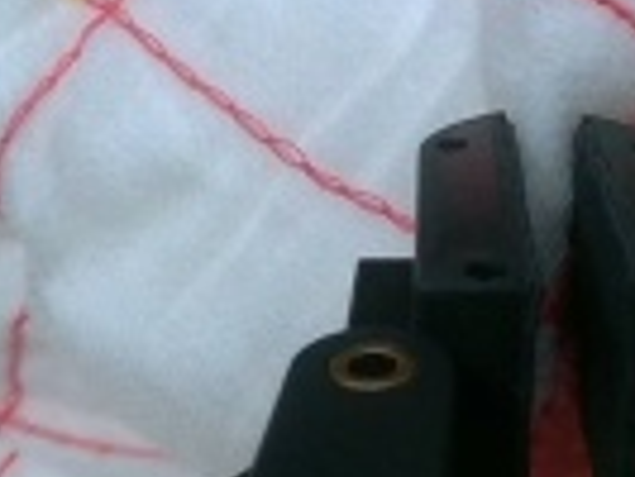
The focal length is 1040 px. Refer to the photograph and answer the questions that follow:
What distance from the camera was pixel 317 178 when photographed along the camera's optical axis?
10.7 cm

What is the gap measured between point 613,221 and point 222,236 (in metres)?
0.046

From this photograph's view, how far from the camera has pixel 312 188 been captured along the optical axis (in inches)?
4.20

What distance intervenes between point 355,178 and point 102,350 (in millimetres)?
36

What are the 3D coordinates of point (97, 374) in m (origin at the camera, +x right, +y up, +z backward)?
(-0.025, -0.015, -0.124)

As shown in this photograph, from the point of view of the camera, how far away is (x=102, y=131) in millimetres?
118

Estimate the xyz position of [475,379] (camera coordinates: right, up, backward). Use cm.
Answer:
(1.2, -1.0, -7.5)

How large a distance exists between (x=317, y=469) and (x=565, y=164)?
0.047m

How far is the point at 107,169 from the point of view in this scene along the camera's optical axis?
11.8 centimetres

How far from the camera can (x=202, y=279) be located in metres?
0.112

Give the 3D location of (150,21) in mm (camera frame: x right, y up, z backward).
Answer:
(-19, 25, -121)

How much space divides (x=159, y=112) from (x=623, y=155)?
0.172 feet

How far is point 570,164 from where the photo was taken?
9.6 centimetres

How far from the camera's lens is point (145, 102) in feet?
0.385

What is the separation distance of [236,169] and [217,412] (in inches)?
1.00

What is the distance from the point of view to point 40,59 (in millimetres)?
123

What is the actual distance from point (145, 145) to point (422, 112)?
0.104 feet

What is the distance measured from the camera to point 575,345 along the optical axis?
0.093 m
